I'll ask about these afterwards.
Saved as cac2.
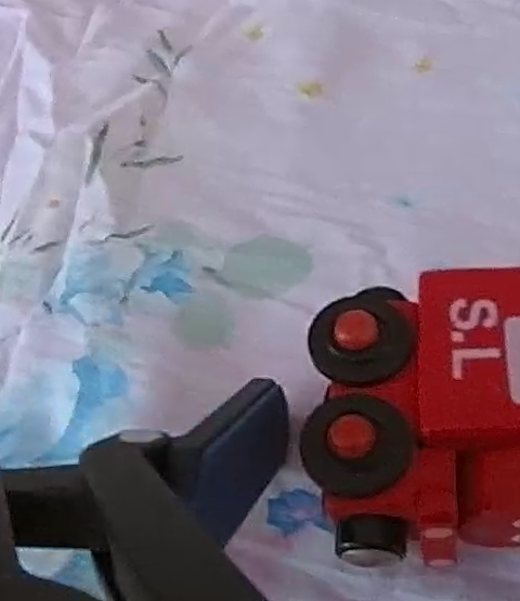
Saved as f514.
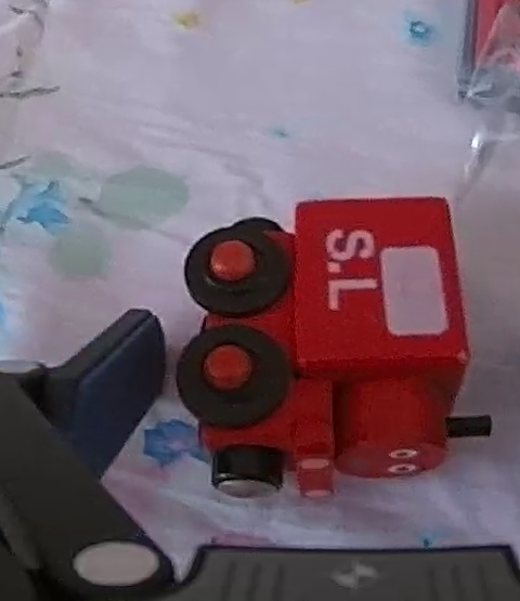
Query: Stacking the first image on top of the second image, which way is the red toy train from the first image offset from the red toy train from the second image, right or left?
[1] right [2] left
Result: 1
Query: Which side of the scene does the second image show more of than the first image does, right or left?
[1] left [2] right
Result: 2
